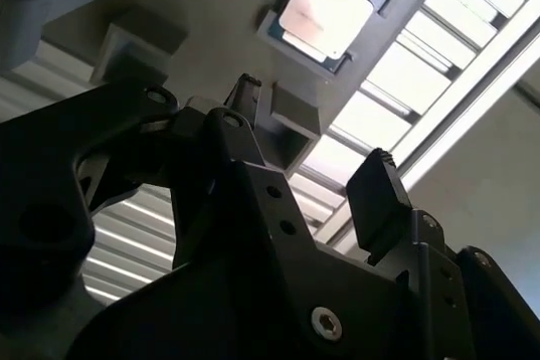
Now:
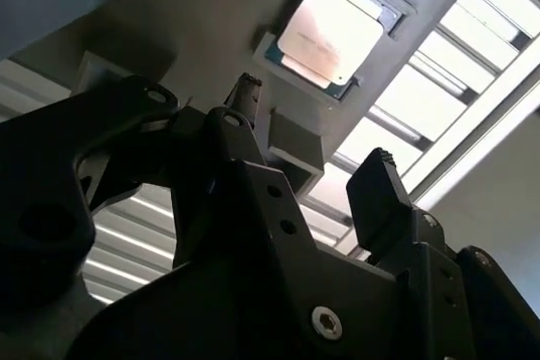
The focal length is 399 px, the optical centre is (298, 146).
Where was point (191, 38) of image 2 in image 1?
[201, 17]
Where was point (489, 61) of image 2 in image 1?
[470, 40]
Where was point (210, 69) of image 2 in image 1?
[218, 46]
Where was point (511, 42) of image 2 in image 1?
[490, 22]
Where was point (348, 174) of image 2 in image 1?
[343, 147]
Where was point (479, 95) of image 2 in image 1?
[462, 71]
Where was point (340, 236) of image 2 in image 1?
[336, 206]
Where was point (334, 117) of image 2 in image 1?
[330, 90]
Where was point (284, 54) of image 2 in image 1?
[284, 31]
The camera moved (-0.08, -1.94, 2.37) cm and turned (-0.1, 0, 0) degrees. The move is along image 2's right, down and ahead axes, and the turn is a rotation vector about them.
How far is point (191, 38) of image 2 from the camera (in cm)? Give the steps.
Match in image 1: (201, 17)
Lens distortion: small
Without the rotation = (201, 17) rotated by (0.1, 0, 0) degrees = (201, 16)
Shift in y = 16 − 38 = -22 px
Pixels from centre = 16 − 146 = -130 px
Depth = (focal length × move down − pixels from centre × move ahead) / shift = (399 × (-1.94) − (-130) × 2.37) / (-22) = (-774.06 − (-308.1)) / (-22) = -465.96 / (-22) = 21.2 cm
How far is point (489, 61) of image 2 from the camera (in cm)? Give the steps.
Match in image 1: (470, 40)
Lens distortion: small
Without the rotation = (470, 40) rotated by (0.1, 0, 0) degrees = (470, 39)
Shift in y = 39 − 61 = -22 px
Pixels from centre = 39 − 146 = -107 px
Depth = (focal length × move down − pixels from centre × move ahead) / shift = (399 × (-1.94) − (-107) × 2.37) / (-22) = (-774.06 − (-253.59)) / (-22) = -520.47 / (-22) = 23.7 cm
